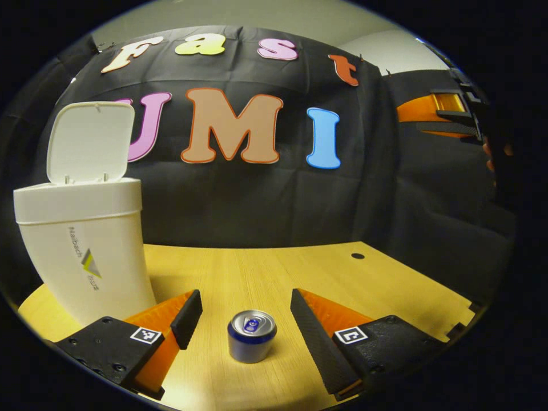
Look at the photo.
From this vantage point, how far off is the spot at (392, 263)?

about 545 millimetres

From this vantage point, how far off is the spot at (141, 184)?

about 486 millimetres

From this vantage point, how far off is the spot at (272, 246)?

about 692 millimetres

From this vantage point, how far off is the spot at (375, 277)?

about 461 millimetres

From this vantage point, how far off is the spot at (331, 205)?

about 700 millimetres

